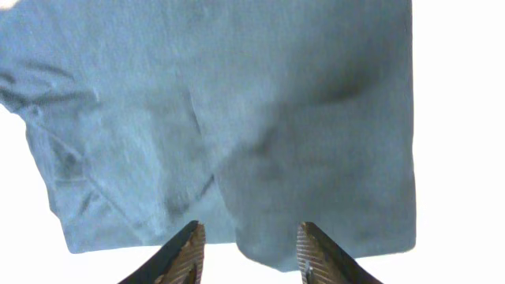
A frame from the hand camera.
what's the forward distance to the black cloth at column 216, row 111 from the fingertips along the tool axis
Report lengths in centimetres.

around 12.2 cm

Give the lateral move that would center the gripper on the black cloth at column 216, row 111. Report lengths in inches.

left by 1.1 in

